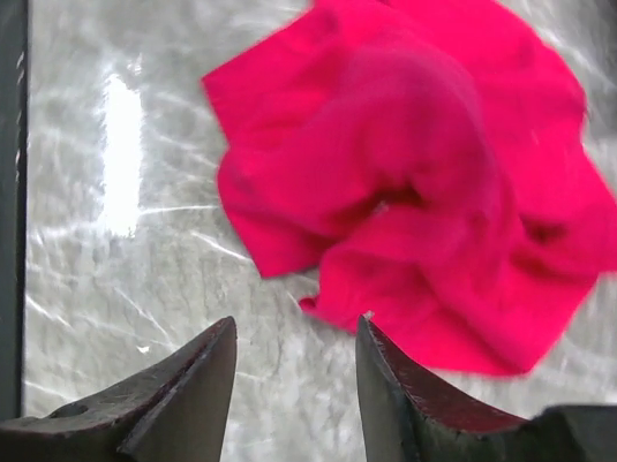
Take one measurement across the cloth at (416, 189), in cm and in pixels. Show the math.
Real size ≈ 25.2 cm
Opposite edges: (294, 271), (578, 83)
Size in pixels = sqrt((578 - 294)^2 + (271 - 83)^2) = 341 px
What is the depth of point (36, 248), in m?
0.290
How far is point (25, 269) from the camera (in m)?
0.288
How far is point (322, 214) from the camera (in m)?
0.260
